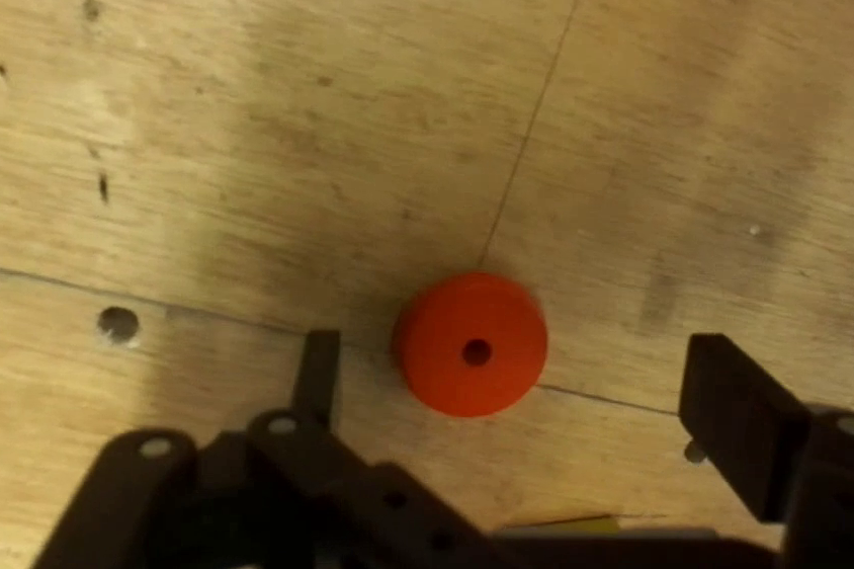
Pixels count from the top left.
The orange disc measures 3.2 centimeters across.
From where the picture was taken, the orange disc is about 15.5 centimeters away.
